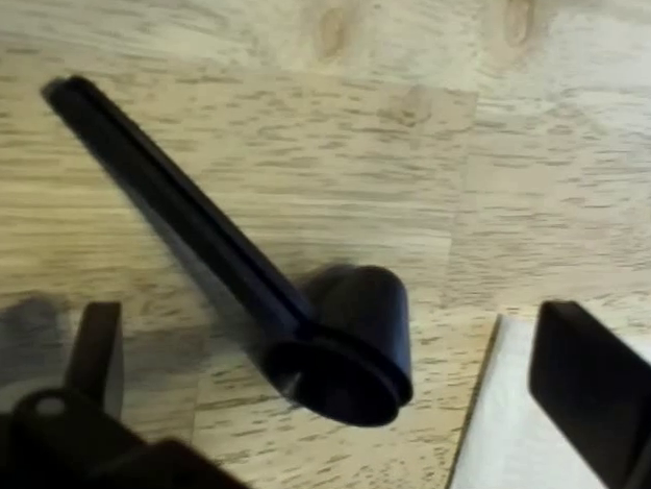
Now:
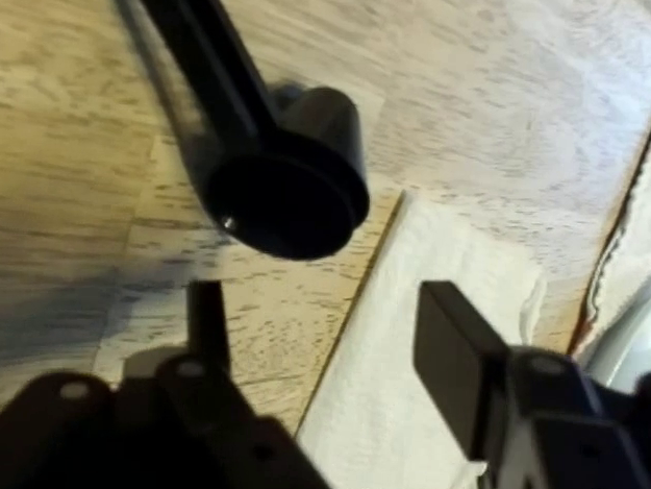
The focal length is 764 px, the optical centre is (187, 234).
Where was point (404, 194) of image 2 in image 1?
[501, 318]
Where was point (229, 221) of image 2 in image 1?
[290, 393]
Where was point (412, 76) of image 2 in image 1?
[481, 210]
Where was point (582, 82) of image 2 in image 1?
out of view
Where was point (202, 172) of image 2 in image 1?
[258, 352]
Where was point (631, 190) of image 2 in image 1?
out of view
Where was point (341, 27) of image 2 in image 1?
[381, 192]
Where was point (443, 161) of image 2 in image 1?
[543, 276]
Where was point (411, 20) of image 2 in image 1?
[465, 161]
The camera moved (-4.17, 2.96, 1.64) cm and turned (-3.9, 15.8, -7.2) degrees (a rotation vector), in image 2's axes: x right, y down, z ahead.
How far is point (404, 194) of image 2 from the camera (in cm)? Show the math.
Match in image 1: (501, 318)
Lens distortion: small
With the camera's turn undone = (501, 318) rotated by (3.9, -15.8, 7.2) degrees = (265, 285)
Shift in x = 265 - 404 = -139 px
Pixels from centre = 265 - 187 = 78 px
Depth = (focal length · move right - pixels from centre · move ahead) / shift = (764 · (-4.17) - 78 · 1.64) / (-139) = (-3185.88 - 127.92) / (-139) = -3313.8 / (-139) = 23.8 cm
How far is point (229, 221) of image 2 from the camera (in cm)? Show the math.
Match in image 1: (290, 393)
Lens distortion: small
With the camera's turn undone = (290, 393) rotated by (3.9, -15.8, 7.2) degrees = (61, 338)
Shift in x = 61 - 229 = -168 px
Pixels from centre = 61 - 187 = -126 px
Depth = (focal length · move right - pixels from centre · move ahead) / shift = (764 · (-4.17) - (-126) · 1.64) / (-168) = (-3185.88 - (-206.64)) / (-168) = -2979.24 / (-168) = 17.7 cm
